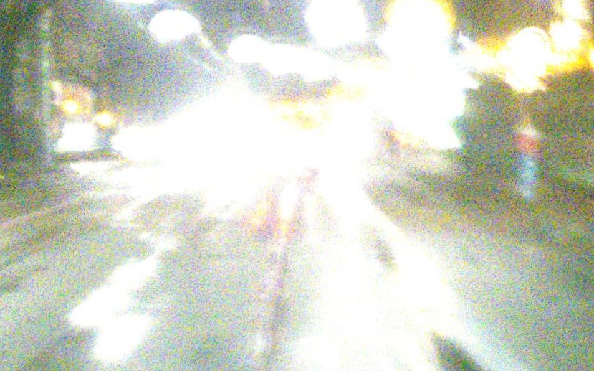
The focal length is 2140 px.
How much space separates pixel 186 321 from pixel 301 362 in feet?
7.84

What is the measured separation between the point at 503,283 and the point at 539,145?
69.8 ft

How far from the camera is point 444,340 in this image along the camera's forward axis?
1457cm

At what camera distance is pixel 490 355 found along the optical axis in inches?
553

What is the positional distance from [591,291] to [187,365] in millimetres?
6898

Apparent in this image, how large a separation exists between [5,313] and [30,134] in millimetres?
53469

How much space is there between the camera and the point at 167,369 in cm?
1327

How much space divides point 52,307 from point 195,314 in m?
1.31

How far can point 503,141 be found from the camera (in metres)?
71.3

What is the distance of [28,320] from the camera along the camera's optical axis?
53.5ft

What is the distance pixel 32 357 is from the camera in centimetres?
1454

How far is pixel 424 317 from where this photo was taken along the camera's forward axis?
16.5 m

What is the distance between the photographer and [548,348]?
14.5 meters

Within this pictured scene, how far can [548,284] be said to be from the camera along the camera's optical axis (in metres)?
20.2

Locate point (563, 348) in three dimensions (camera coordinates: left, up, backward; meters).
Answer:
(-1.80, -1.10, -14.40)

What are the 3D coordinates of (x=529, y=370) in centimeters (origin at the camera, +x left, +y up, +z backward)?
(-144, -114, -1321)

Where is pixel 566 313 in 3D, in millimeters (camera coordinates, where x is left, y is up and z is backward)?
(-2209, -1045, -17503)
